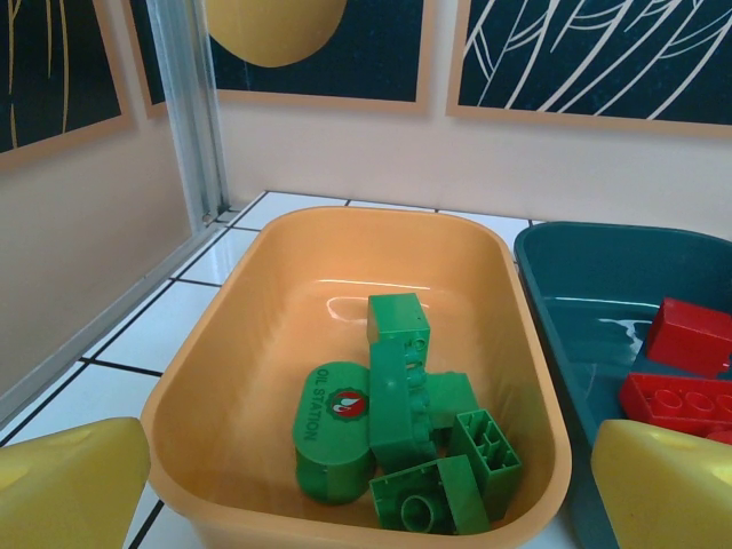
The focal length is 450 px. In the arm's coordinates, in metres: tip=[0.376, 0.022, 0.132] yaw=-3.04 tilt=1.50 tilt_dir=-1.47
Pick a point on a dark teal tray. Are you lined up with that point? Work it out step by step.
Dark teal tray: pixel (572, 276)
Spot straight below the gripper: below the picture
Offset right in the picture ≈ 0.158 m
Offset up in the picture ≈ 0.230 m
Picture right, in the arm's axes = (cos(yaw), sin(yaw)) = (cos(-3.04), sin(-3.04)) = (-0.995, -0.101)
Picture up, in the arm's axes = (-sin(yaw), cos(yaw)) = (0.101, -0.995)
Move = offset right × picture right + offset up × picture up = 0.158 × (-0.995, -0.101) + 0.230 × (0.101, -0.995) = (-0.134, -0.245) m
Goal = tip + move = (0.376, 0.022) + (-0.134, -0.245) = (0.242, -0.223) m
Distance to move = √((-0.134)² + (-0.245)²) = 0.279 m
Lined up (within 0.02 m)? 0.279 ≥ 0.02, so no
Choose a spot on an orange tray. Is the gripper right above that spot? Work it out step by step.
Orange tray: pixel (230, 332)
Spot straight below the gripper: below the picture
Offset right in the picture ≈ -0.071 m
Offset up in the picture ≈ 0.131 m
Picture right, in the arm's axes = (cos(yaw), sin(yaw)) = (cos(-3.04), sin(-3.04)) = (-0.995, -0.101)
Picture up, in the arm's axes = (-sin(yaw), cos(yaw)) = (0.101, -0.995)
Move = offset right × picture right + offset up × picture up = -0.071 × (-0.995, -0.101) + 0.131 × (0.101, -0.995) = (0.084, -0.123) m
Goal = tip + move = (0.376, 0.022) + (0.084, -0.123) = (0.460, -0.101) m
Distance to move = √(0.084² + (-0.123)²) = 0.149 m
Lined up (within 0.02 m)? 0.149 ≥ 0.02, so no
